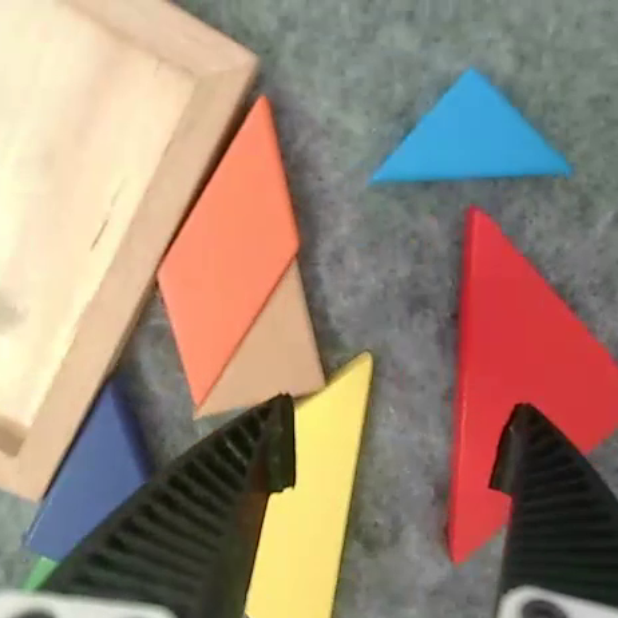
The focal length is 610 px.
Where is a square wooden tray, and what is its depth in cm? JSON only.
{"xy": [123, 282], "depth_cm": 14.5}
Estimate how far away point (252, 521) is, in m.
0.102
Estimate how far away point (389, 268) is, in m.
0.157
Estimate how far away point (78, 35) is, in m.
0.139
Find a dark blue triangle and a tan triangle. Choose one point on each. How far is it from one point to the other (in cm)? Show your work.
Dark blue triangle: pixel (96, 470), depth ≈ 15.5 cm
Tan triangle: pixel (269, 353), depth ≈ 15.3 cm
Gap in the image plane ≈ 5.3 cm
Depth gap = 15.5 − 15.3 = 0.2 cm
Total distance = √(gap in the image plane² + depth gap²) = √(5.3² + 0.2²) = 5.3 cm
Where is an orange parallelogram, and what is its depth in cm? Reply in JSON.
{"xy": [230, 260], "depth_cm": 14.6}
